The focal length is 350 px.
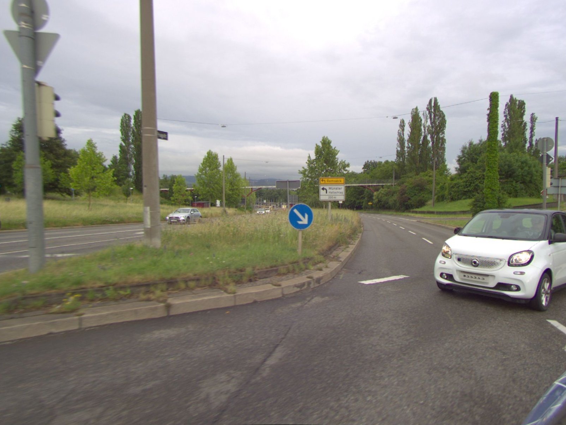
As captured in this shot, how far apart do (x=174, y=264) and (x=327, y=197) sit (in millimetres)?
11915

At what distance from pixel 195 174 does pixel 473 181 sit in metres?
49.2

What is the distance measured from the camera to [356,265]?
8.98 m

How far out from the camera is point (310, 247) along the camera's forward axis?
9328 millimetres

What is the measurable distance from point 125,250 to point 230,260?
2770 millimetres

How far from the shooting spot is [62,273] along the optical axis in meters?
5.24

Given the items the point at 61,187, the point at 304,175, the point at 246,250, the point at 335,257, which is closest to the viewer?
the point at 246,250

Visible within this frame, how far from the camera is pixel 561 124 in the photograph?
47.8 m

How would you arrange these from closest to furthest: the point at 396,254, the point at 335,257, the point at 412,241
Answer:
the point at 335,257 < the point at 396,254 < the point at 412,241

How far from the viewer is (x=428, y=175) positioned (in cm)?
7869

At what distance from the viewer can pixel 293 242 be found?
9.63 m

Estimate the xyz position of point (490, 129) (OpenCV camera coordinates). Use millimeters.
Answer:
(19814, -7592, 33454)

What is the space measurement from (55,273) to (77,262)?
1.20 m

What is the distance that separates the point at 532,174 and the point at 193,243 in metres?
58.2

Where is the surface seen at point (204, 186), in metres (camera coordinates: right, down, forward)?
(-14.69, -4.76, 65.89)

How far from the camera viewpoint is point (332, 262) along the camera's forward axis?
8339 millimetres

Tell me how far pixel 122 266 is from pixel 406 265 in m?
6.67

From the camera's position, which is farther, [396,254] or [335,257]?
[396,254]

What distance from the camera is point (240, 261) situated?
21.0ft

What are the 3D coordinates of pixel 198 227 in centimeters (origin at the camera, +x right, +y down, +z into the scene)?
(-301, 53, 1255)

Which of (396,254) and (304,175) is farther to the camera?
(304,175)

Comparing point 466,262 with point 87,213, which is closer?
point 466,262

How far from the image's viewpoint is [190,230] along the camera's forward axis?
37.4 feet
